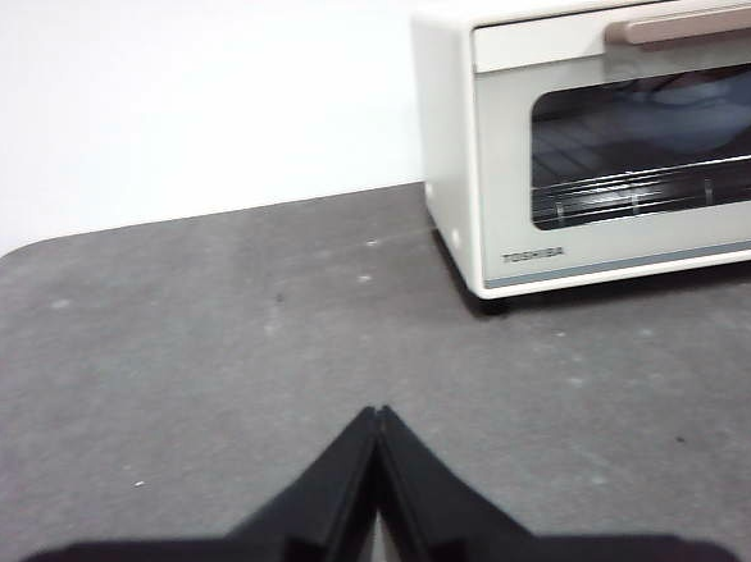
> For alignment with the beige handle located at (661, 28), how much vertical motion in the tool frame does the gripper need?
10.1 cm up
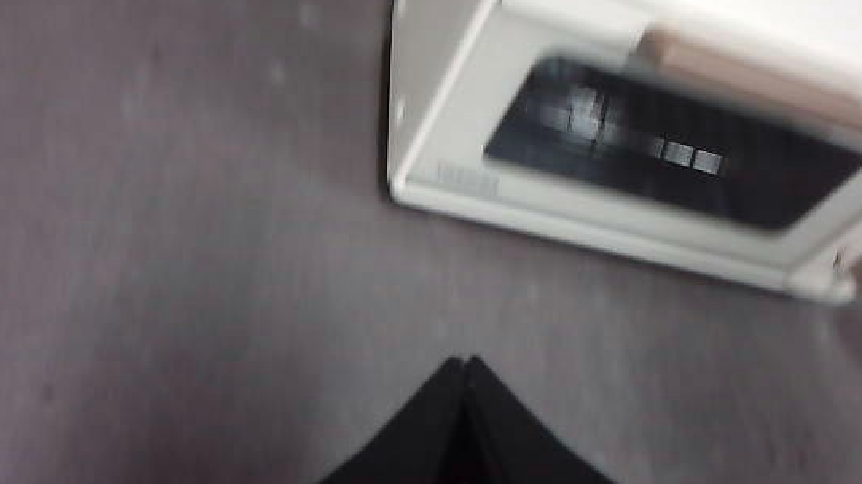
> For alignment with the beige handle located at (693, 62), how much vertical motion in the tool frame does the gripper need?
2.7 cm up
